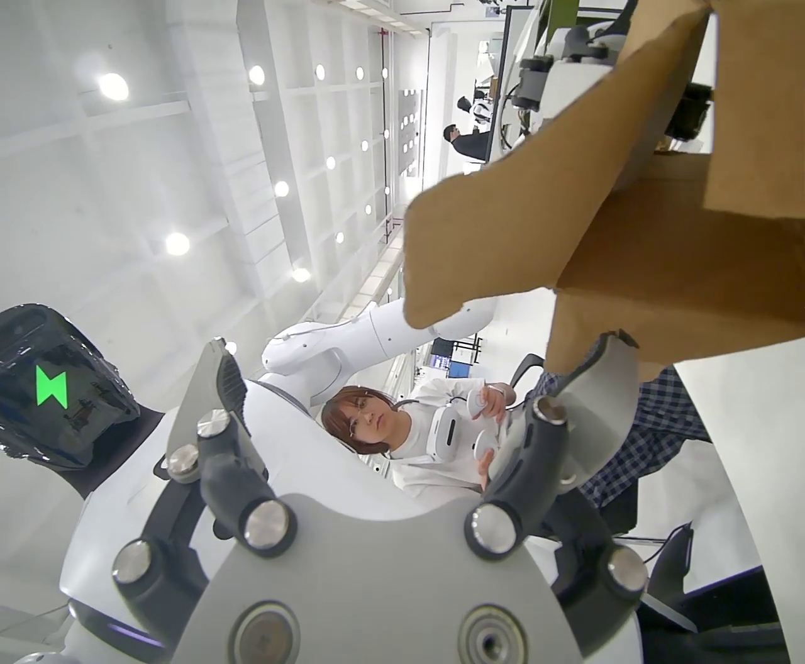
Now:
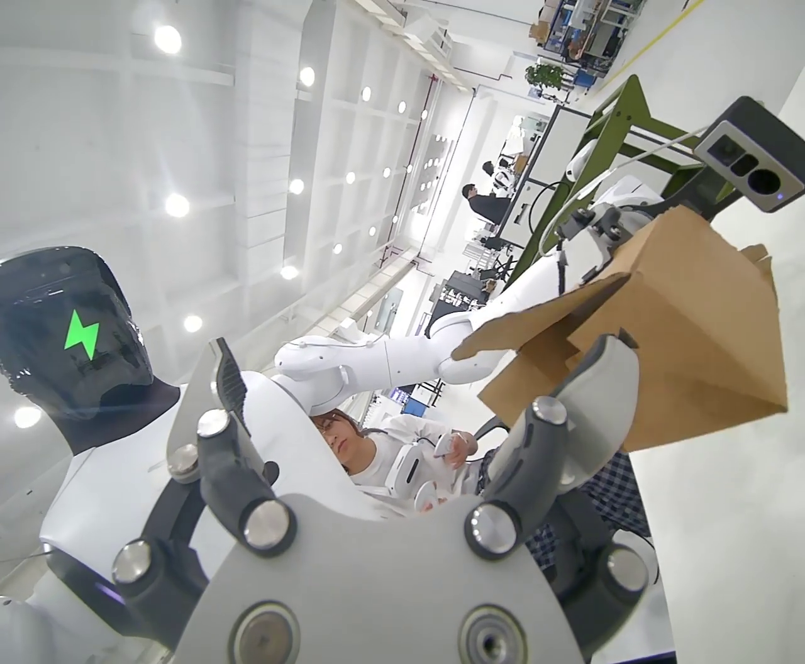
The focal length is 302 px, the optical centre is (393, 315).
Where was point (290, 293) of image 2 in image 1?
[308, 294]
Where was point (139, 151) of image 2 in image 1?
[126, 203]
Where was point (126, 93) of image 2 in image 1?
[94, 152]
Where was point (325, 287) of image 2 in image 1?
[339, 279]
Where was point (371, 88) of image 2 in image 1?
[323, 64]
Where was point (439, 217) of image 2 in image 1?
[431, 174]
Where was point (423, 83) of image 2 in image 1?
[374, 41]
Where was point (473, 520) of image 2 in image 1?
on the gripper
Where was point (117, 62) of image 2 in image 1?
[75, 125]
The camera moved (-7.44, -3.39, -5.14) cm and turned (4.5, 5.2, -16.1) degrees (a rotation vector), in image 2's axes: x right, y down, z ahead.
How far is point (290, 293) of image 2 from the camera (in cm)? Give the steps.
Match in image 1: (308, 294)
Lens distortion: small
With the camera's turn undone = (308, 294) rotated by (-4.5, -5.2, 16.1) degrees = (285, 290)
Parallax in x = 285 - 290 = -5 px, too small to triangulate
Depth ≈ 532.8 cm
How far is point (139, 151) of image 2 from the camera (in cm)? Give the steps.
Match in image 1: (126, 203)
Lens distortion: too large to triangulate
Depth ≈ 316.0 cm
